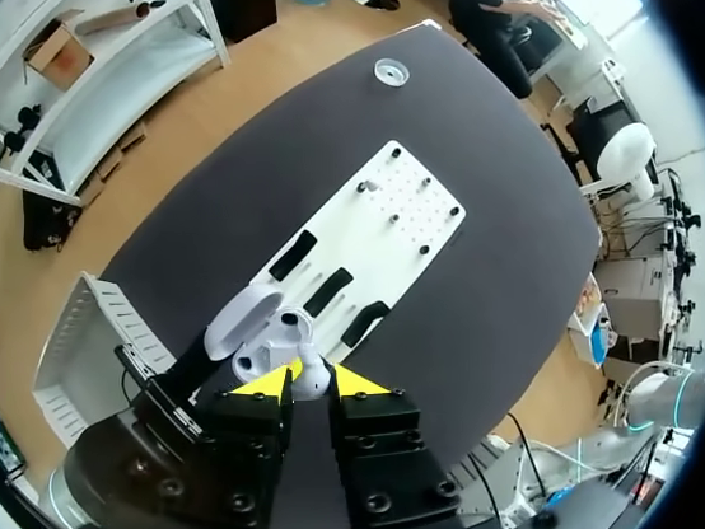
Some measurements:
[request] Which sits further from the lens, the earbud @ (x=306, y=380) or the point at (x=256, y=134)?
[A] the point at (x=256, y=134) [B] the earbud @ (x=306, y=380)
[reply] [A] the point at (x=256, y=134)
[request] Report the point-to-point distance between the earbud @ (x=306, y=380) and the point at (x=262, y=248).
[A] 526 millimetres [B] 1042 millimetres [C] 265 millimetres [D] 2065 millimetres
[reply] [C] 265 millimetres
[request] Tell me the distance from the viewpoint to the point at (x=255, y=111).
[A] 558 millimetres [B] 1080 millimetres [C] 288 millimetres
[reply] [B] 1080 millimetres
[request] Find the depth of the point at (x=262, y=248).
[A] 776 millimetres [B] 338 millimetres [C] 512 millimetres
[reply] [B] 338 millimetres
[request] Which is farther out, the point at (x=286, y=282) or the point at (x=163, y=154)?
[A] the point at (x=163, y=154) [B] the point at (x=286, y=282)
[reply] [A] the point at (x=163, y=154)
[request] Does the point at (x=393, y=254) lie beyond 480 millimetres of the camera?
[A] No [B] Yes
[reply] [A] No
